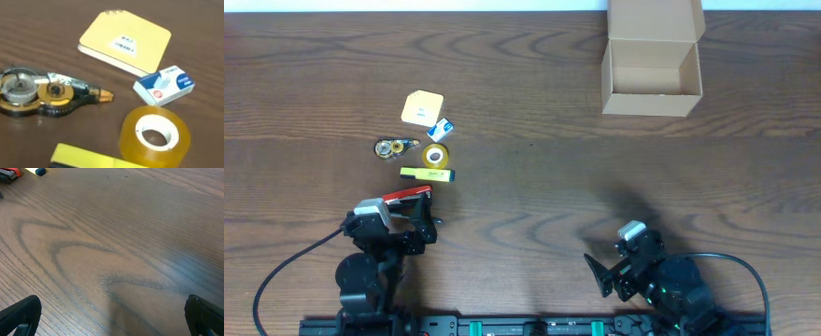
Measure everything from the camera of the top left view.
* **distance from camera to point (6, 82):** 29 cm.
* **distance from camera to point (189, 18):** 44 cm.
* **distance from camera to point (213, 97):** 35 cm.
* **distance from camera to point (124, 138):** 27 cm.
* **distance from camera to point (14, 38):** 35 cm.
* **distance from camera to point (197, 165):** 28 cm.
